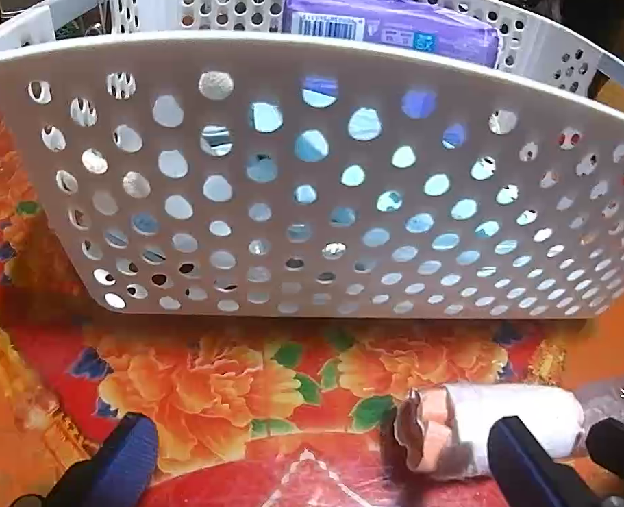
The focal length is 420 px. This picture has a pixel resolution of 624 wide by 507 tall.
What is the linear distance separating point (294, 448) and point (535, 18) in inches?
12.40

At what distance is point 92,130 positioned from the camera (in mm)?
93

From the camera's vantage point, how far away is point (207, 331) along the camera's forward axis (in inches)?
6.80

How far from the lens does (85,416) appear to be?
0.137 m

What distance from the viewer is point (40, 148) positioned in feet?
0.314

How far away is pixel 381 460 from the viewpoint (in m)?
0.141

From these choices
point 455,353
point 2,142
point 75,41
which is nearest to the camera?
point 75,41

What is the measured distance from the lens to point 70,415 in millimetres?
136

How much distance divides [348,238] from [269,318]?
0.070m

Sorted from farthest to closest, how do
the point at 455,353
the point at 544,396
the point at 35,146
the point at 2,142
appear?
the point at 2,142
the point at 455,353
the point at 544,396
the point at 35,146

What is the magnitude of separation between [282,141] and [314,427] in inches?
4.11

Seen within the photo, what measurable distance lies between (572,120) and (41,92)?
135mm

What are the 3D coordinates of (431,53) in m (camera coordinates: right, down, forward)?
(0.061, -0.107, 0.199)

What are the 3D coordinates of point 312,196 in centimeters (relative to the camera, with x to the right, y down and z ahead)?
(0.0, -1.5, 11.4)

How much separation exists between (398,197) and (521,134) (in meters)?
0.039

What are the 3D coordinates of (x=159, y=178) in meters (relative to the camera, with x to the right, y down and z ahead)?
(-0.040, -0.020, 0.105)

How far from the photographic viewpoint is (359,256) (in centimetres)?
13.4

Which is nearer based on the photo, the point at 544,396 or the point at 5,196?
the point at 544,396

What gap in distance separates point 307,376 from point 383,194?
0.085m

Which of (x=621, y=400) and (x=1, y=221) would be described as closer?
(x=621, y=400)

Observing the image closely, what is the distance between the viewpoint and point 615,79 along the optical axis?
7.60 inches

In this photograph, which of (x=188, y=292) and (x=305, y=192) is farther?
(x=188, y=292)

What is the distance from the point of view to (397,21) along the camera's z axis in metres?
0.191
